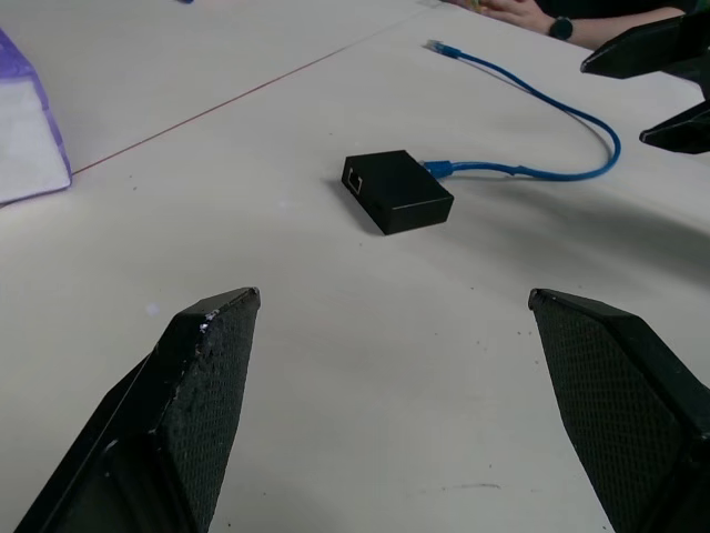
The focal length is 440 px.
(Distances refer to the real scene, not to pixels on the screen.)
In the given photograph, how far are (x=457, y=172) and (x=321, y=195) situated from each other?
10.3 cm

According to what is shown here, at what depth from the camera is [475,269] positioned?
0.234 m

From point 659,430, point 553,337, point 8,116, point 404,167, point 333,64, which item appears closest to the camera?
point 659,430

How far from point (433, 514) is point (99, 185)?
22.2 cm

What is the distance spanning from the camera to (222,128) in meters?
0.290

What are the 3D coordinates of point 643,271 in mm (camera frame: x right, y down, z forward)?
(173, 2, 259)

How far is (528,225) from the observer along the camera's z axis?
0.885 feet

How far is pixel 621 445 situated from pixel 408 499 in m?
0.088

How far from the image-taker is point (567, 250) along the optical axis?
0.259m

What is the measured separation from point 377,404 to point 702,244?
0.890 ft

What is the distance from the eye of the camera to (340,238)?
23.4 centimetres

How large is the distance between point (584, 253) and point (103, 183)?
276 millimetres

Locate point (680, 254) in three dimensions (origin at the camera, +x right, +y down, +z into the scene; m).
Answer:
(0.210, -0.009, 0.278)

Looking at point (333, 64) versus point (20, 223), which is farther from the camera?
point (333, 64)

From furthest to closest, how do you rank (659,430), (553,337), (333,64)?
(333,64) → (553,337) → (659,430)

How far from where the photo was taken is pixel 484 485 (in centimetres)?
14.7

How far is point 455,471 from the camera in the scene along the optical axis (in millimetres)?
149

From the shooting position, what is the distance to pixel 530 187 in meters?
0.304

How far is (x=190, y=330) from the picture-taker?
0.072 m

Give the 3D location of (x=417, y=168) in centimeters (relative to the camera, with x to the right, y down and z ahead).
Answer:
(3.7, -6.0, 26.4)

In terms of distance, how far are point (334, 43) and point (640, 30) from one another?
0.968ft

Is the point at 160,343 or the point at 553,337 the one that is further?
the point at 553,337

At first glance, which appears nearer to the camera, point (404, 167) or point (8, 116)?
point (8, 116)
